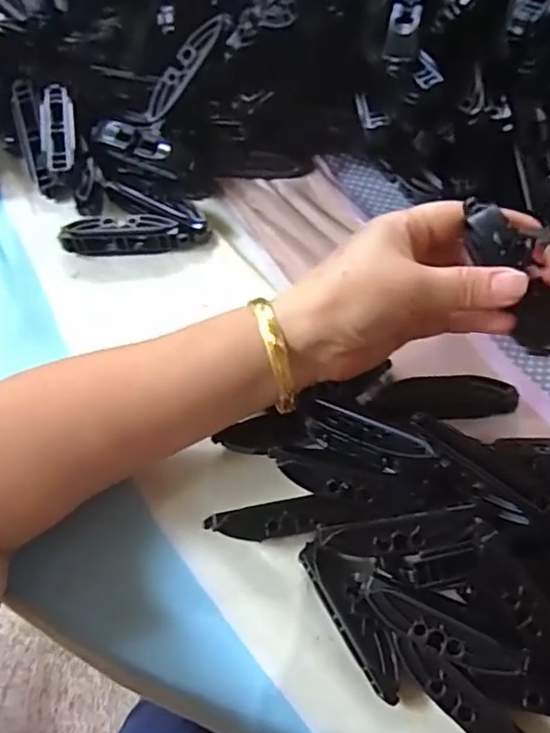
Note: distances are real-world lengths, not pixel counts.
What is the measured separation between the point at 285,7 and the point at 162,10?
0.254ft

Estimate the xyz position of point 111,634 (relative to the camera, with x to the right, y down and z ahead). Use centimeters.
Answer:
(-8.5, 14.1, 30.2)

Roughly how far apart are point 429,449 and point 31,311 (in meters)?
0.26

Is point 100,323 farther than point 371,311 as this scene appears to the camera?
Yes

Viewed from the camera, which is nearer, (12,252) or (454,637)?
(454,637)

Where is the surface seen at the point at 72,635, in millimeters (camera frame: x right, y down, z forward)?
(-108, 144, 306)

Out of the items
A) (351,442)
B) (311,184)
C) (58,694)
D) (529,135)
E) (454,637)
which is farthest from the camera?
(58,694)

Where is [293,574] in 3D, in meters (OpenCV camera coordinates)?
(0.009, 0.107, 0.300)

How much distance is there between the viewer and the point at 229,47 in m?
0.39

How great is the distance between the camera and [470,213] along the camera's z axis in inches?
11.68

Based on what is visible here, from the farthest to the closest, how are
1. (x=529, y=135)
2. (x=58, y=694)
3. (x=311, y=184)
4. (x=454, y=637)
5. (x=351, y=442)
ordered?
(x=58, y=694) → (x=311, y=184) → (x=529, y=135) → (x=351, y=442) → (x=454, y=637)

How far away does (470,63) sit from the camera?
370 millimetres

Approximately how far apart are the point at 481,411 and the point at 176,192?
0.24 metres

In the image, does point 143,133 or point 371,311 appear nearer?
point 371,311

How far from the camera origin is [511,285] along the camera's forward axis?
0.908ft

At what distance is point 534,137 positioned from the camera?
377mm

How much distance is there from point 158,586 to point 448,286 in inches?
8.10

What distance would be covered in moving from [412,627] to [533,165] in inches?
10.87

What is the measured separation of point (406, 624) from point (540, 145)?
28.7cm

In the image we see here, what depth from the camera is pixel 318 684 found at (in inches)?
10.92

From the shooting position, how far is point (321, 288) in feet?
0.91

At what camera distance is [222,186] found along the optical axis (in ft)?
1.40

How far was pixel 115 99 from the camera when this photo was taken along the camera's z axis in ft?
1.44
